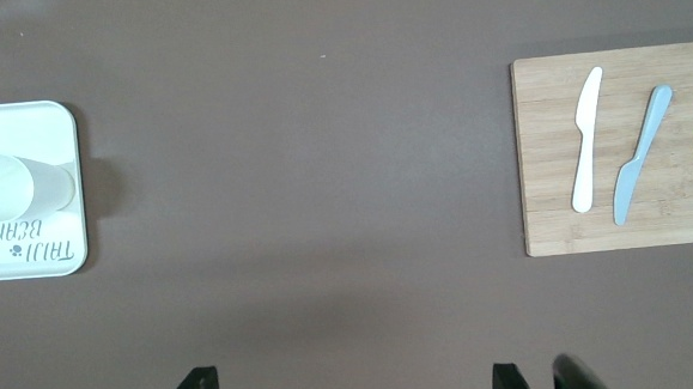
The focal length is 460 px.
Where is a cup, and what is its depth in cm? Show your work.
Position in the image: (30, 189)
Endpoints: (37, 162), (37, 217)
Size in the image = 217 - 162 = 55 px
True size ~ 6.3 cm
Depth = focal length * true size / size in the image = 460 * 6.3 / 55 = 52.7 cm
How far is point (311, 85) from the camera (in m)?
0.572
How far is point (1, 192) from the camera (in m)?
0.540
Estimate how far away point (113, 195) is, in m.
0.584
